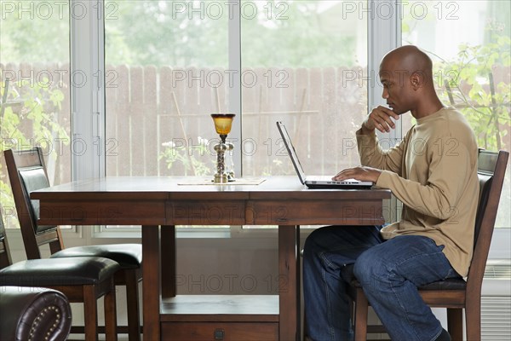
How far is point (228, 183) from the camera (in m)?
4.922
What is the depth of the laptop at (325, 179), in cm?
423.9
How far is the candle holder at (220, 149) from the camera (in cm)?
492.8
